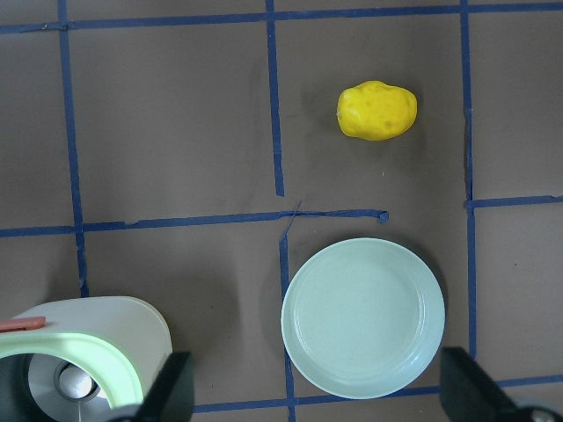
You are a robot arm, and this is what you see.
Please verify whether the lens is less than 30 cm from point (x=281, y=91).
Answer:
no
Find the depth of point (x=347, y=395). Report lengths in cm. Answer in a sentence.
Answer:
From where the picture was taken, point (x=347, y=395) is about 49.7 cm away.
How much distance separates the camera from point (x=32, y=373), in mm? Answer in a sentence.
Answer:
The range from the camera to point (x=32, y=373) is 450 mm.
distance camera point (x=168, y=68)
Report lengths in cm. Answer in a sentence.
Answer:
From the viewpoint of this photo, point (x=168, y=68) is 48.2 cm away.
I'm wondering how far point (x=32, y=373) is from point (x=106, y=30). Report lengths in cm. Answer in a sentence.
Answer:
The estimated distance from point (x=32, y=373) to point (x=106, y=30) is 40.0 cm.
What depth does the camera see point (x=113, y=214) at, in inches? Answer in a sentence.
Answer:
Measured from the camera, point (x=113, y=214) is 19.3 in away.
